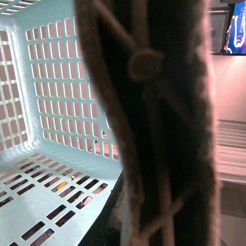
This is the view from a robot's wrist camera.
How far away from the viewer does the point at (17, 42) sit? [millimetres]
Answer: approximately 291 mm
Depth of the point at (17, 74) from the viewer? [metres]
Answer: approximately 0.302 m
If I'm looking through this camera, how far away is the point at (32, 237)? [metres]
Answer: approximately 0.200 m
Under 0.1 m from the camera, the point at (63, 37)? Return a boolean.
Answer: false
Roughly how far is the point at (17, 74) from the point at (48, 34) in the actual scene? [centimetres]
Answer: approximately 7.7 cm
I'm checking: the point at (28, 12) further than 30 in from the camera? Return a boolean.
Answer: false
